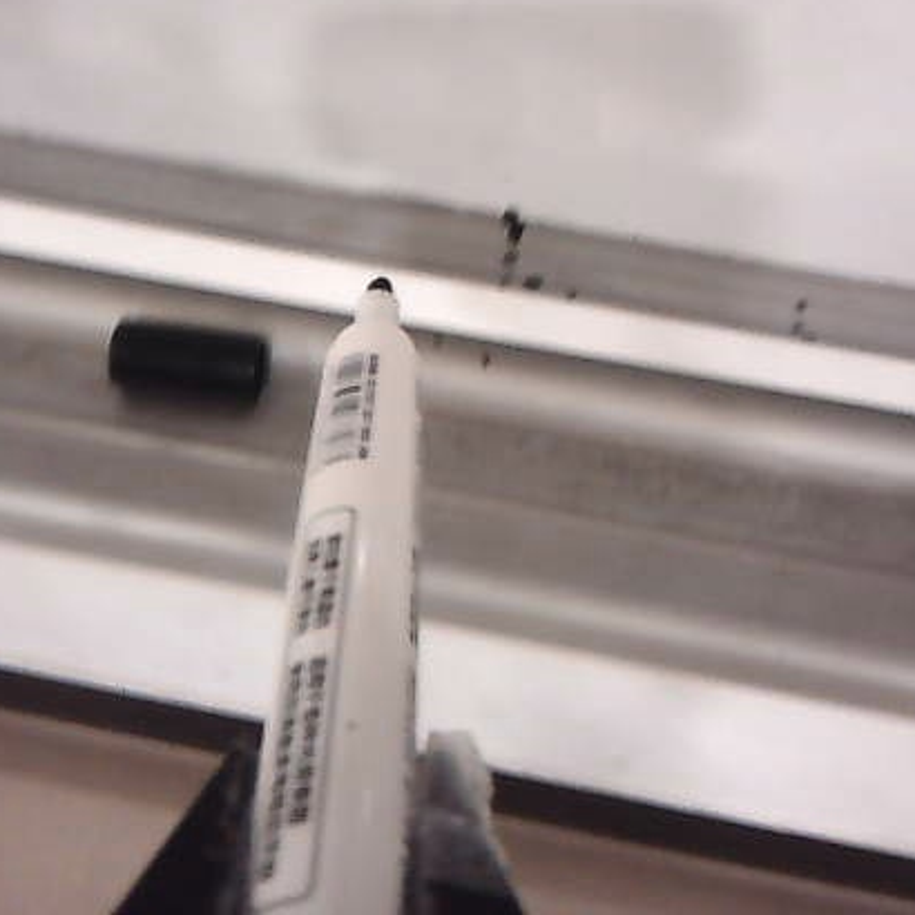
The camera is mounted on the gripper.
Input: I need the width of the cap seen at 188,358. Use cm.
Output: 1.9 centimetres
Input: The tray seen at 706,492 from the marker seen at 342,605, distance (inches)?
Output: 5.1 inches
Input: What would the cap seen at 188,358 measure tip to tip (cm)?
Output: 3.4 centimetres
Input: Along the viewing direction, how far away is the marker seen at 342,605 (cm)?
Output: 10.4 centimetres
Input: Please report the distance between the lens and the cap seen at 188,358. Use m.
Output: 0.217 metres
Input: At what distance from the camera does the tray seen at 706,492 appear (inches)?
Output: 8.5 inches
